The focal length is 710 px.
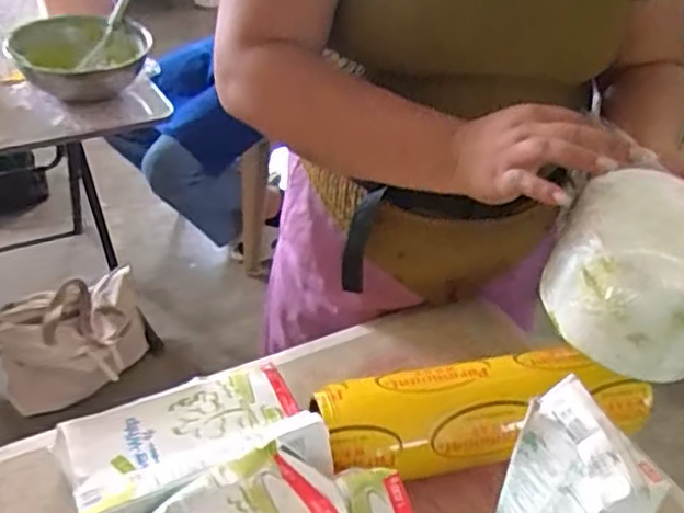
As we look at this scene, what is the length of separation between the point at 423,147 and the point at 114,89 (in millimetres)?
811

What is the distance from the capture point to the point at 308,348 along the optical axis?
80.2 centimetres

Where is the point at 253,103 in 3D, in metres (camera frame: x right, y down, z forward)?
(-0.083, -0.144, 0.673)

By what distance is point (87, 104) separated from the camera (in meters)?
1.270

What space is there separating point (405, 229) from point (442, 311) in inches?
5.94

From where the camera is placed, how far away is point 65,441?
2.038ft

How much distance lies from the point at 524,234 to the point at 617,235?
273 mm

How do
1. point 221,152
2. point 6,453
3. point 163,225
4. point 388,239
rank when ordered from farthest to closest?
point 163,225 > point 221,152 > point 388,239 > point 6,453

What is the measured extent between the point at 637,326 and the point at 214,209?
1.515 m

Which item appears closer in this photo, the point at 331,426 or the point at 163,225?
the point at 331,426

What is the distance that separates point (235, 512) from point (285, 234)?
41.8 centimetres

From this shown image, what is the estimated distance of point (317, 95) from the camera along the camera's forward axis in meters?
0.645

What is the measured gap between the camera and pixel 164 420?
2.128 ft

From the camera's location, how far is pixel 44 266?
183.2 centimetres

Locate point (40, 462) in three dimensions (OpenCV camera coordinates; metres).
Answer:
(-0.272, 0.185, 0.654)

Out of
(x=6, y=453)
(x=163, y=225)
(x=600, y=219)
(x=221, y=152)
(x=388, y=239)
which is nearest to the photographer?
(x=600, y=219)

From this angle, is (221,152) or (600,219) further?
(221,152)

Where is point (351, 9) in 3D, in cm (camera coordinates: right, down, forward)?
(0.9, -23.9, 68.7)

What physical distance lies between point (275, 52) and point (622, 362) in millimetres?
393

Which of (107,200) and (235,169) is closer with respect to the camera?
(235,169)

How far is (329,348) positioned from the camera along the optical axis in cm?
78.7

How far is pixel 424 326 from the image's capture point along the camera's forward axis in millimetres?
843

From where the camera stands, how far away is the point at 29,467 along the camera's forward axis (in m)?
0.652
